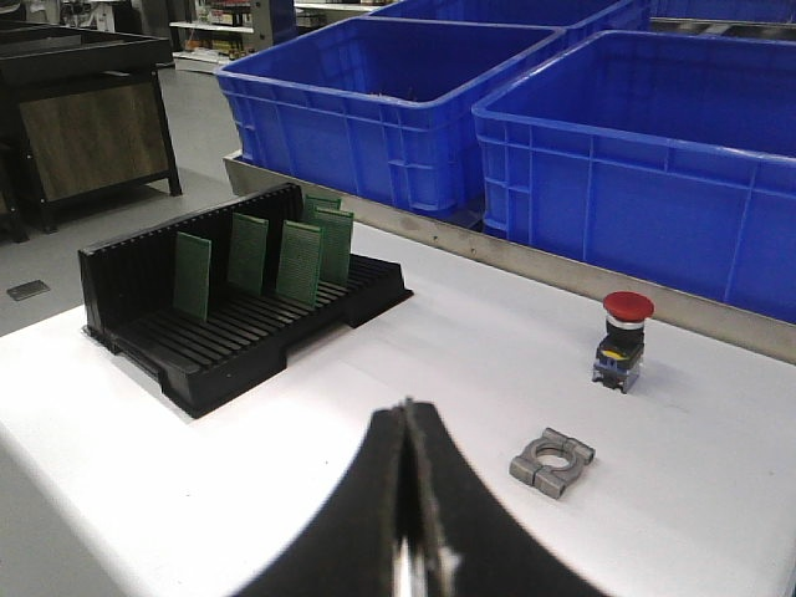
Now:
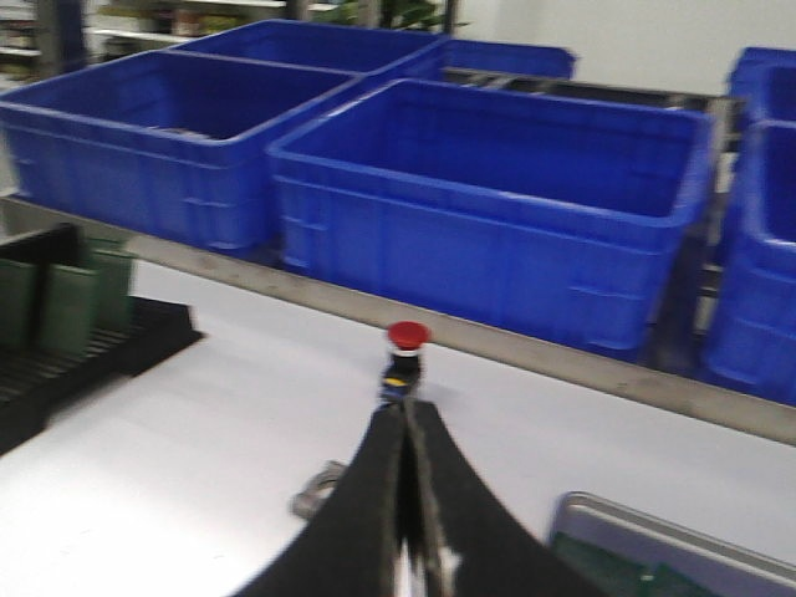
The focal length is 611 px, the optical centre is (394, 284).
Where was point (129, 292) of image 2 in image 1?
[348, 249]
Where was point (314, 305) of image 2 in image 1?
[513, 268]
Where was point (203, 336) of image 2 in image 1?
[413, 294]
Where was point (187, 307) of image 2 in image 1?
[398, 266]
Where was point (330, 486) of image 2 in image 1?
[549, 454]
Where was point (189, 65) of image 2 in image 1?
[387, 30]
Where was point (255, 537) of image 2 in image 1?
hidden
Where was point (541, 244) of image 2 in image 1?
[791, 210]
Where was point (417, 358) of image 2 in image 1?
[640, 332]
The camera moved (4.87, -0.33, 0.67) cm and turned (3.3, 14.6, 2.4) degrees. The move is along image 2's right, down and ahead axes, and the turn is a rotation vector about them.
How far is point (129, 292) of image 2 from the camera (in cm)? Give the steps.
In image 1: (348, 249)
Lens distortion: small
With the camera's turn undone = (348, 249) rotated by (-3.3, -14.6, -2.4) degrees = (184, 289)
Disparity in x = 184 - 129 = 55 px
Pixels from centre = 184 - 394 = -210 px
Depth = (focal length × move right - pixels from centre × move ahead) / disparity = (611 × 4.87 - (-210) × 0.67) / 55 = (2975.57 - (-140.7)) / 55 = 3116.27 / 55 = 56.7 cm
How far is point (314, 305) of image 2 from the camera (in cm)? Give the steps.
In image 1: (513, 268)
Lens distortion: small
With the camera's turn undone = (513, 268) rotated by (-3.3, -14.6, -2.4) degrees = (356, 302)
Disparity in x = 356 - 314 = 42 px
Pixels from centre = 356 - 394 = -38 px
Depth = (focal length × move right - pixels from centre × move ahead) / disparity = (611 × 4.87 - (-38) × 0.67) / 42 = (2975.57 - (-25.46)) / 42 = 3001.03 / 42 = 71.5 cm
